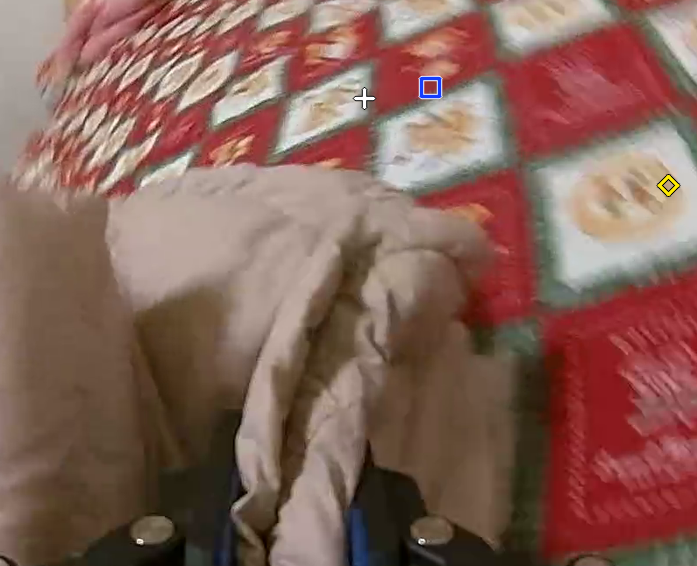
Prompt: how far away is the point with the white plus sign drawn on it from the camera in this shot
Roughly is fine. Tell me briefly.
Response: I'd estimate 36 cm.

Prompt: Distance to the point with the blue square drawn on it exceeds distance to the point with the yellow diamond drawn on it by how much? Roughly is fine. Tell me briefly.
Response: It's 14 cm farther away.

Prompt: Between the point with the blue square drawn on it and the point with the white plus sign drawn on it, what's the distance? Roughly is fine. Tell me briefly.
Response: Looks like 5 cm.

